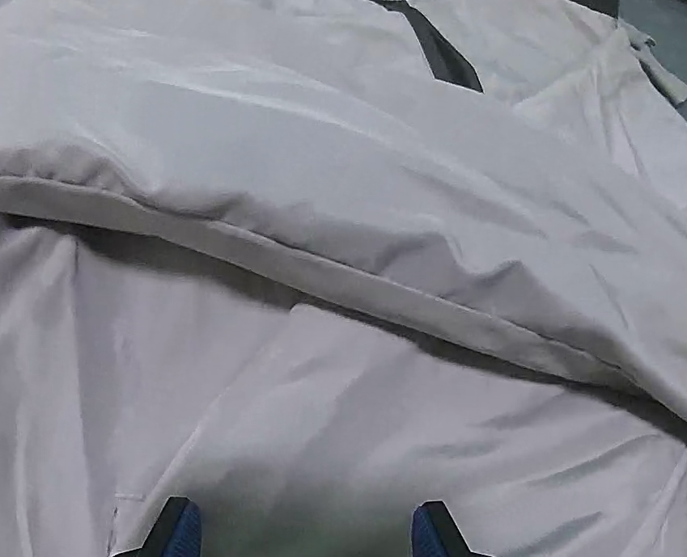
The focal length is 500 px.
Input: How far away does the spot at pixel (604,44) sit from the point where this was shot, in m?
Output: About 0.320m.
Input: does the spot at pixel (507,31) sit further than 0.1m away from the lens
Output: Yes.
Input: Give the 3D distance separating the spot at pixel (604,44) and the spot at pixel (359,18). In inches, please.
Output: I'd say 8.4in.
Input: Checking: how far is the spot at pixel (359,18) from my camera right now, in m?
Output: Looks like 0.241m.
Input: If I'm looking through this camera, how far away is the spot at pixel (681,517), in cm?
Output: The spot at pixel (681,517) sits about 13.8cm away.
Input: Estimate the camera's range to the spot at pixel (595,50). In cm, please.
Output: 31.5cm or so.
